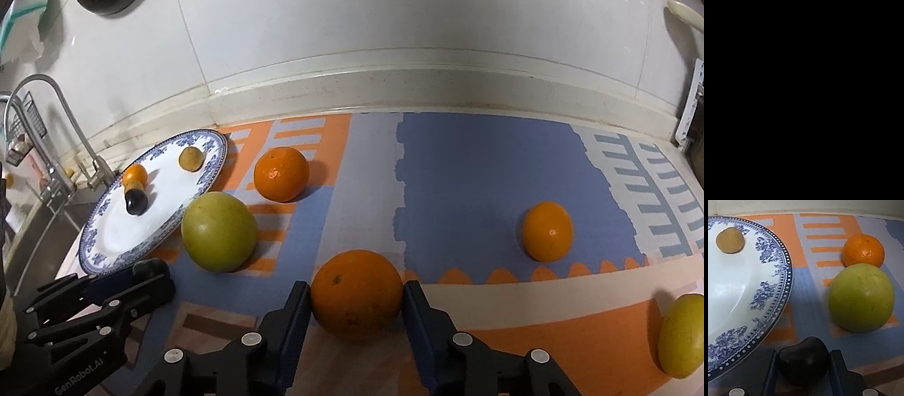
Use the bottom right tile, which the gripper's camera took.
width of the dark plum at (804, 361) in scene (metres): 0.028
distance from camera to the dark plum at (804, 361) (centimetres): 10.6
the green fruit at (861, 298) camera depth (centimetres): 12.4
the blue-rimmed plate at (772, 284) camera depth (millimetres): 159
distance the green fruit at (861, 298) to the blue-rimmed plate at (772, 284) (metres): 0.070
